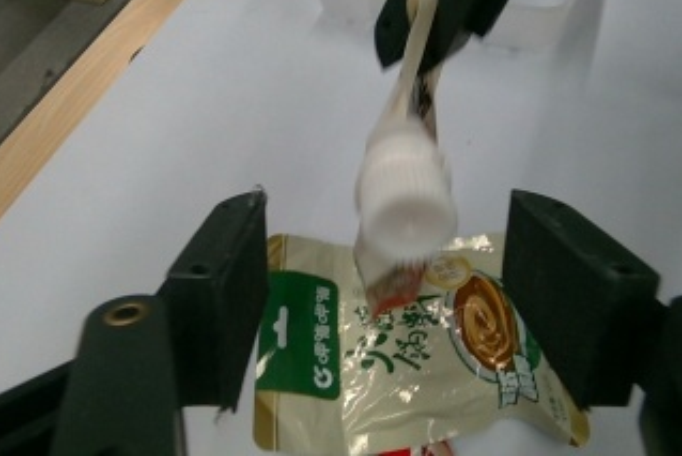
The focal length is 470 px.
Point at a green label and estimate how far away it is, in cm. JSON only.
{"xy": [298, 369], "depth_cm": 25.1}
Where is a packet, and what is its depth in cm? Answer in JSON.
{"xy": [390, 382], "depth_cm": 25.6}
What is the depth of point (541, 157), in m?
0.332
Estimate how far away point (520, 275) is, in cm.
9.6
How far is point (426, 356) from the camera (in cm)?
25.9
